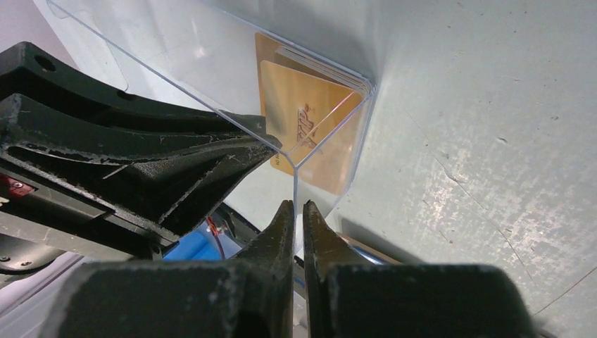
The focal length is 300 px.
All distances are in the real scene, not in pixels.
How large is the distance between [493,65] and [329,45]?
0.071 metres

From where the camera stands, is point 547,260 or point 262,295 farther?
point 547,260

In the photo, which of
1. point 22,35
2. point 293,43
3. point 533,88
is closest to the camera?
point 533,88

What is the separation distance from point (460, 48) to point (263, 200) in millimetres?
261

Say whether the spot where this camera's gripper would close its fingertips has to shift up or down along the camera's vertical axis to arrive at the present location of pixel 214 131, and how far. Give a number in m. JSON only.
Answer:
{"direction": "up", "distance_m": 0.039}

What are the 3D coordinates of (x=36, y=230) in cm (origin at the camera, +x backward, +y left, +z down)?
(-11.4, 10.0, 2.3)

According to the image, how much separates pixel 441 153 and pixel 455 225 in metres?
0.050

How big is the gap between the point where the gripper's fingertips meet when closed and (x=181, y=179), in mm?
63

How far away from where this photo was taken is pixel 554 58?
9.3cm

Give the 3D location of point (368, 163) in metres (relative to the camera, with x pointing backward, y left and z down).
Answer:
(-0.182, -0.041, -0.004)

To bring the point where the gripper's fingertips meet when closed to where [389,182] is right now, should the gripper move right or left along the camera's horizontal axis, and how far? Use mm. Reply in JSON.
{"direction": "right", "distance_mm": 53}

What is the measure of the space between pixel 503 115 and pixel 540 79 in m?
0.018

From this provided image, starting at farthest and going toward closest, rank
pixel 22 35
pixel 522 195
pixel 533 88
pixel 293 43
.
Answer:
pixel 22 35
pixel 293 43
pixel 522 195
pixel 533 88

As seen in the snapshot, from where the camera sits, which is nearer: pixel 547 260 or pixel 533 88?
pixel 533 88

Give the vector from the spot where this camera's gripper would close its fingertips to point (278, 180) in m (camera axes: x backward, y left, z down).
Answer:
(-0.130, 0.020, -0.008)

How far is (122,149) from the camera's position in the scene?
0.121 m

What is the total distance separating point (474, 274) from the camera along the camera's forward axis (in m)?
0.033

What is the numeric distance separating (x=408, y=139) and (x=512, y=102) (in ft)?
0.160

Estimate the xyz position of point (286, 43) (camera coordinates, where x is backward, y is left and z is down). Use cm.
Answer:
(-16.1, 0.8, -6.8)

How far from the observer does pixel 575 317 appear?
0.153 meters

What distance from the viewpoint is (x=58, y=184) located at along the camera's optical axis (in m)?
0.110

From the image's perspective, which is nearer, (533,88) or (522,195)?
(533,88)

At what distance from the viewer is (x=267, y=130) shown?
0.704 ft

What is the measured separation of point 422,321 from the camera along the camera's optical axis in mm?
30

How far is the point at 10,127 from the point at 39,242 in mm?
52

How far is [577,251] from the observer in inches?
5.07

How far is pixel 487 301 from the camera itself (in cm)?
3.1
